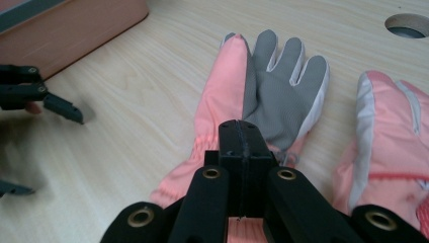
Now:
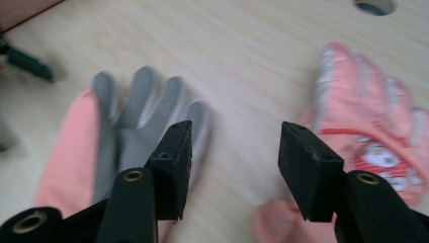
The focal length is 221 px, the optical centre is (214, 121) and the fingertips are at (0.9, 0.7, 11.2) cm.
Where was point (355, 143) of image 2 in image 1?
[419, 191]
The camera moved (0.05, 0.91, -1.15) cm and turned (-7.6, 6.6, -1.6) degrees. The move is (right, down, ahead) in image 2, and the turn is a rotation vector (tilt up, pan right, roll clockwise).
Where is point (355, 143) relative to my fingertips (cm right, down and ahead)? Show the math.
Same point in image 1: (419, 191)
Lens distortion: small
With the camera's turn undone = (419, 191) rotated by (7.6, -6.6, 1.6) degrees = (369, 160)
Shift in y = 160 - 143 = 17 px
Pixels from centre = 160 - 121 = 39 px
Depth = (focal length * move down - pixels from centre * move ahead) / shift = (221 * 0.91 - 39 * (-1.15)) / 17 = (201.11 - (-44.85)) / 17 = 245.96 / 17 = 14.5 cm
Right of the camera: about 9.4 cm
Down from the camera: about 1.5 cm
Offset = (right, down, depth) - fingertips = (9.4, 1.5, 14.5) - (0.9, 0.7, 11.2) = (8.5, 0.8, 3.3) cm
Between the fingers? no
